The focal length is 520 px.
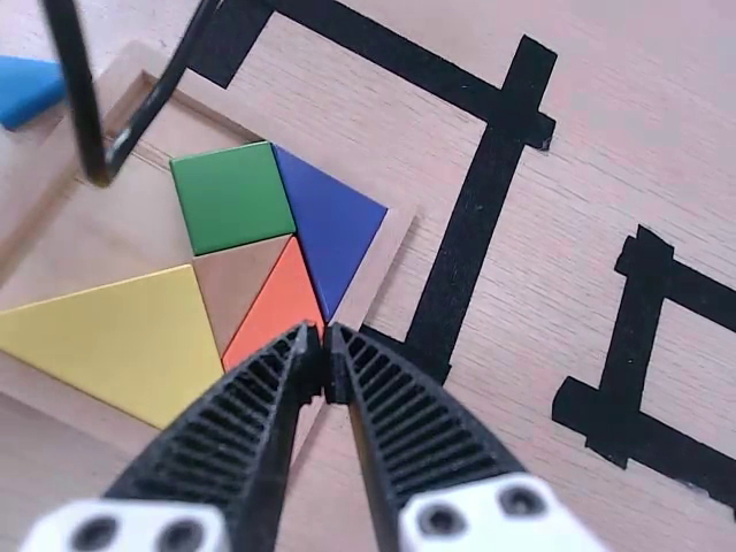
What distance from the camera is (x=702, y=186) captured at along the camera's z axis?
0.240 meters

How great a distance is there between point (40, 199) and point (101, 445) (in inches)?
3.20

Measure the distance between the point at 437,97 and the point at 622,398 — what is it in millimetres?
142

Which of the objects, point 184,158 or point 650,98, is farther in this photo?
point 650,98

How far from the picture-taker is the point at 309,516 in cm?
16.9

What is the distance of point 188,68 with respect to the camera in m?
0.193

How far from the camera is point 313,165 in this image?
0.195 meters

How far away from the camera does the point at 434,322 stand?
19.5 cm

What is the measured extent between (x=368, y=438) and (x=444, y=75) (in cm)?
17.7

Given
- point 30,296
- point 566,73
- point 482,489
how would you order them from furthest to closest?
point 566,73 > point 30,296 > point 482,489

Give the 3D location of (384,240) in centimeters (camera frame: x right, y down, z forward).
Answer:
(0.9, -1.1, 19.6)

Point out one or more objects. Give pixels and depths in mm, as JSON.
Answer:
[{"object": "dark blue triangle", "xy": [327, 224], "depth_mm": 188}, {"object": "tan wedge", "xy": [236, 289], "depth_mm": 174}]

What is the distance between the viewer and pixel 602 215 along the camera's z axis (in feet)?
0.736

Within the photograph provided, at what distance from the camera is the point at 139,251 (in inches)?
6.92

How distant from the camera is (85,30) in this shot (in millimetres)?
194

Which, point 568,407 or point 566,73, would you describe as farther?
point 566,73

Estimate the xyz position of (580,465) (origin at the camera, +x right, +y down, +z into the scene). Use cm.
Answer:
(8.1, 7.2, 19.3)

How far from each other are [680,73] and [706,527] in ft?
0.670
